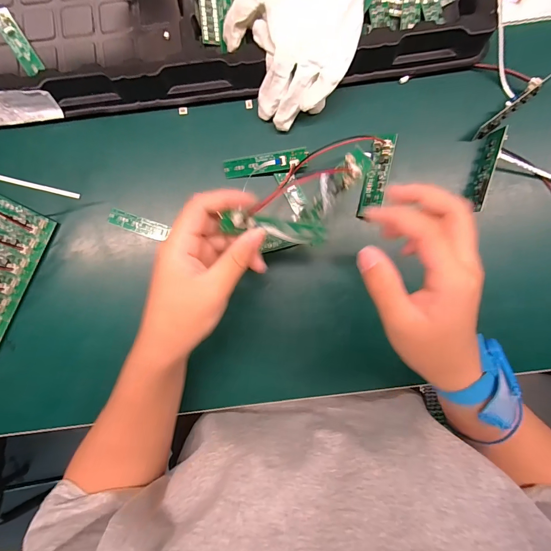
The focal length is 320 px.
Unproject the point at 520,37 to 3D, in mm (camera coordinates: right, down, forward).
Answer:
(249, -242, 329)

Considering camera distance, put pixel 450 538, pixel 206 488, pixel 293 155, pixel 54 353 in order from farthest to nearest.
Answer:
pixel 54 353 > pixel 293 155 > pixel 206 488 > pixel 450 538

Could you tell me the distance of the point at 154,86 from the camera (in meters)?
0.312

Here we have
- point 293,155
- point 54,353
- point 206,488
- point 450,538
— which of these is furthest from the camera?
point 54,353

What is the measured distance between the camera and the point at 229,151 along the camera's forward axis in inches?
13.48

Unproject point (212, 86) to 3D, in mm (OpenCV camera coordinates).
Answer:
(-62, -186, 316)

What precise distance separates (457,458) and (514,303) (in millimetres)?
179

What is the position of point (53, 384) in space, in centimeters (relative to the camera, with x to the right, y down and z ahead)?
(-23.6, 11.6, 34.0)

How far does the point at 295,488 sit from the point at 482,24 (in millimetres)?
414

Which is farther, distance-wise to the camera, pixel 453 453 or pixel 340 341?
pixel 340 341

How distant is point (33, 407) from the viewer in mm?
339

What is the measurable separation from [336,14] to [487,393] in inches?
12.86

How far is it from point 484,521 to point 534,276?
24.1 cm

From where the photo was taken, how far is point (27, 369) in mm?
337

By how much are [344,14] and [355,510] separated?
1.276 ft

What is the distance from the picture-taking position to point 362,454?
0.799ft

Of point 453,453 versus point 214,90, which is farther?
point 214,90

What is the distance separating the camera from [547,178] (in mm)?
319

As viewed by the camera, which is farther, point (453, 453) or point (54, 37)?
point (54, 37)

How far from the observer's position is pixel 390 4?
308 millimetres

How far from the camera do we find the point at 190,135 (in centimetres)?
33.9

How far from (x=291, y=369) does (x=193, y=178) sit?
22.9 cm

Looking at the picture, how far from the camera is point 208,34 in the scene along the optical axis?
1.026 feet
